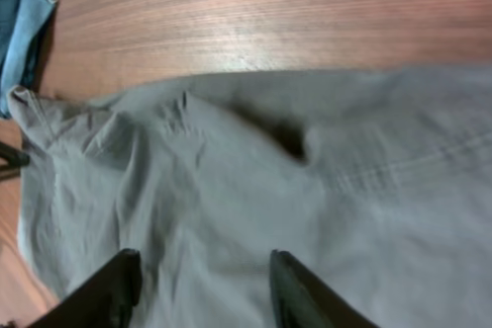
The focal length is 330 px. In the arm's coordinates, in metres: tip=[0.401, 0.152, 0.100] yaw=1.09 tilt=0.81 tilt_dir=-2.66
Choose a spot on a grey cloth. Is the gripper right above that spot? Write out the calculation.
Grey cloth: at (357, 169)
Where the gripper would land: (339, 208)
Error right in the picture ≈ 0.010 m
Error up in the picture ≈ 0.022 m
Picture right, in the arm's axes = (cos(yaw), sin(yaw)) = (cos(1.09), sin(1.09)) = (0.462, 0.887)
Picture up, in the arm's axes = (-sin(yaw), cos(yaw)) = (-0.887, 0.462)
Move = error right × picture right + error up × picture up = 0.010 × (0.462, 0.887) + 0.022 × (-0.887, 0.462) = (-0.015, 0.019) m
Goal = tip + move = (0.401, 0.152) + (-0.015, 0.019) = (0.386, 0.171) m
Length of the move = √((-0.015)² + 0.019²) = 0.024 m
Lined up (within 0.02 m)? 0.024 ≥ 0.02, so no
